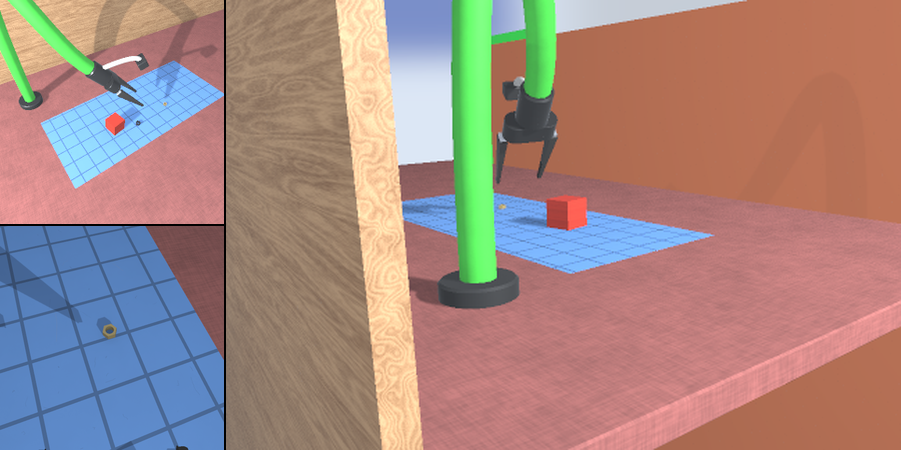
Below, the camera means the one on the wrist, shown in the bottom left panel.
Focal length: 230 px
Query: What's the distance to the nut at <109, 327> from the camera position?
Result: ~24.1 centimeters
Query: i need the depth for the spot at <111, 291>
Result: ~26.7 centimeters
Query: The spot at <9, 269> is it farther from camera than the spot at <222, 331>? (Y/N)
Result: Y
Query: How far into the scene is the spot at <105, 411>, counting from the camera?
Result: ~20.7 centimeters
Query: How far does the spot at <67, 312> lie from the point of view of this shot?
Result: ~25.5 centimeters
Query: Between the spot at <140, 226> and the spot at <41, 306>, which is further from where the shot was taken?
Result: The spot at <140, 226>
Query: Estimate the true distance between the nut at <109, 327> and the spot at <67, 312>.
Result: ~5.0 centimeters
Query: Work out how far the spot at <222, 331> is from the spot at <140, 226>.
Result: ~18.1 centimeters
